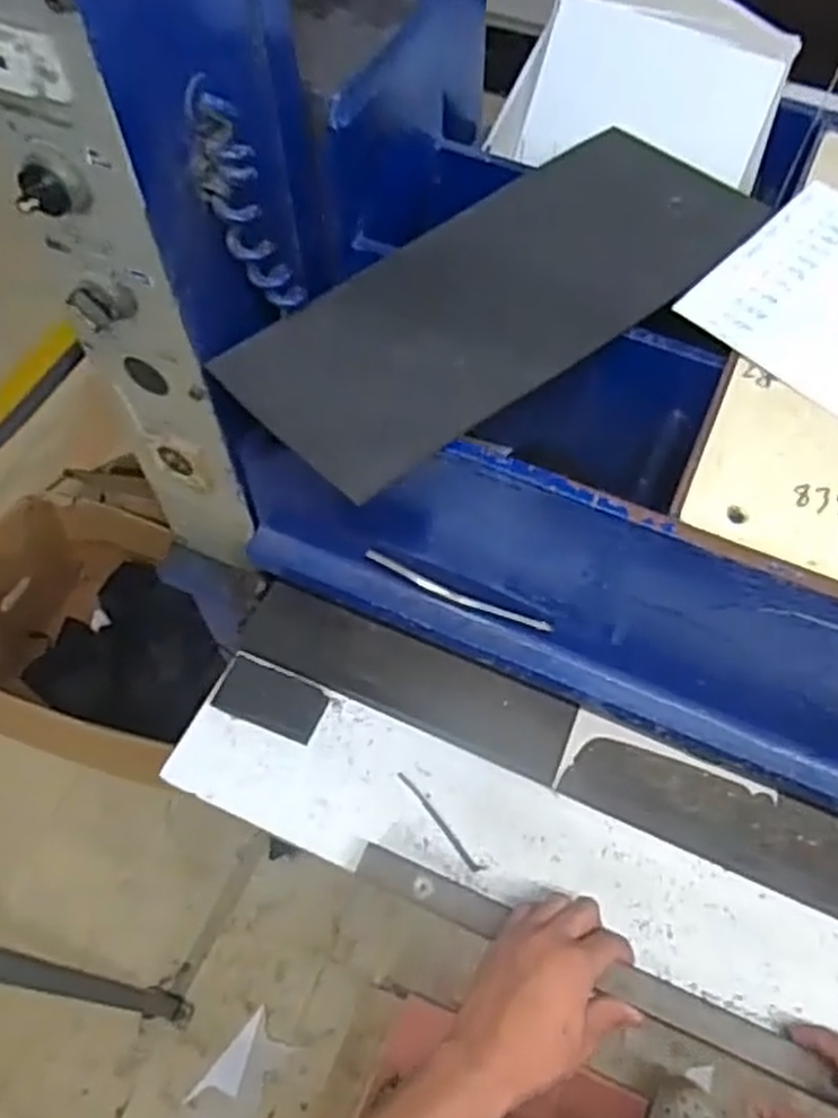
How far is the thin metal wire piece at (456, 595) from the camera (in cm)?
62.3
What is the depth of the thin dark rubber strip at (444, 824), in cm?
65.5
